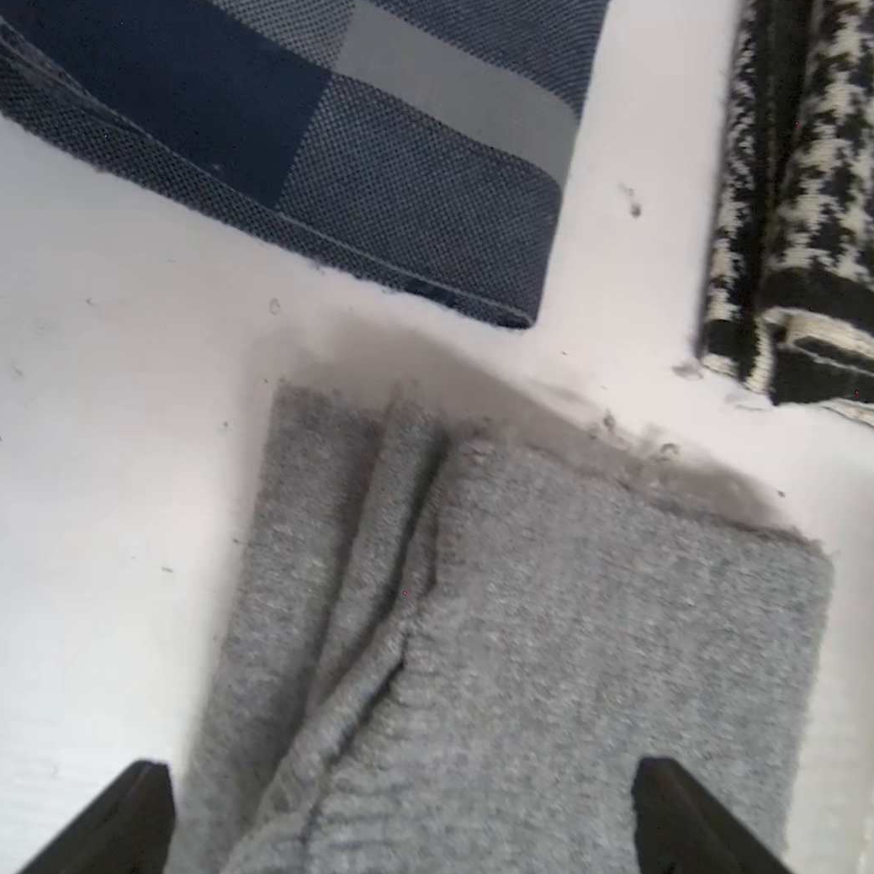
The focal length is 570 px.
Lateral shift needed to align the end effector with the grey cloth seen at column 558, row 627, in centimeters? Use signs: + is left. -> -5.2
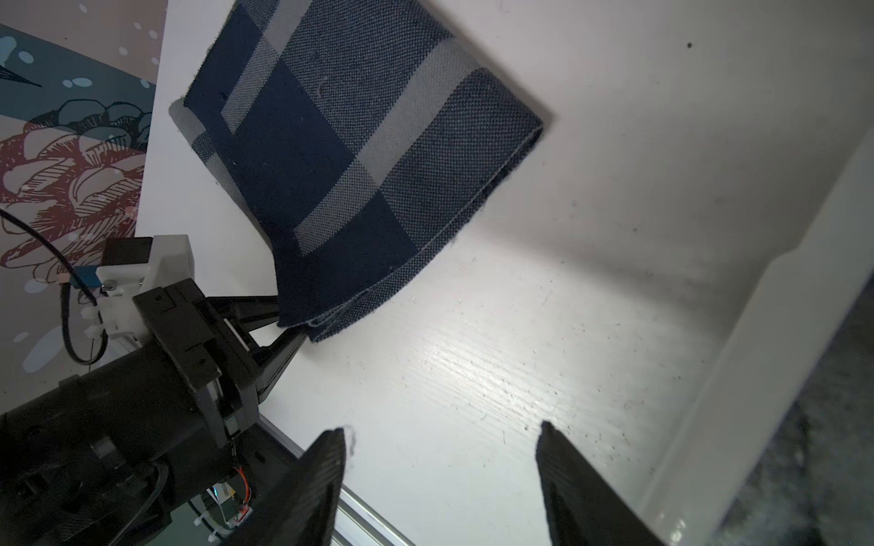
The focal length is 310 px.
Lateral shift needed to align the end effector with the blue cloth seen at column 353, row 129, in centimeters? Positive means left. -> +6.7
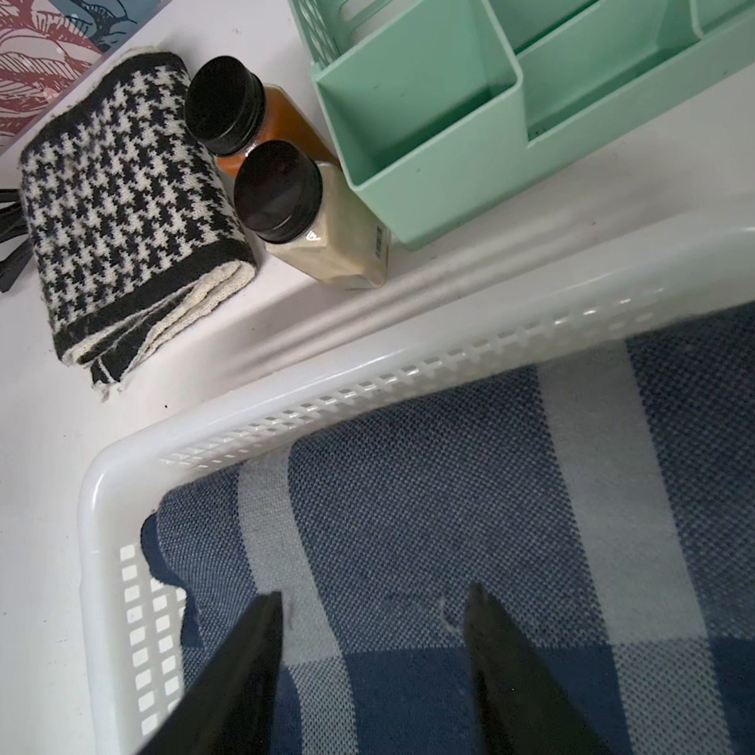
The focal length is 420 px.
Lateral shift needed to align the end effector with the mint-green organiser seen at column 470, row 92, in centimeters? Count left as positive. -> -5.9
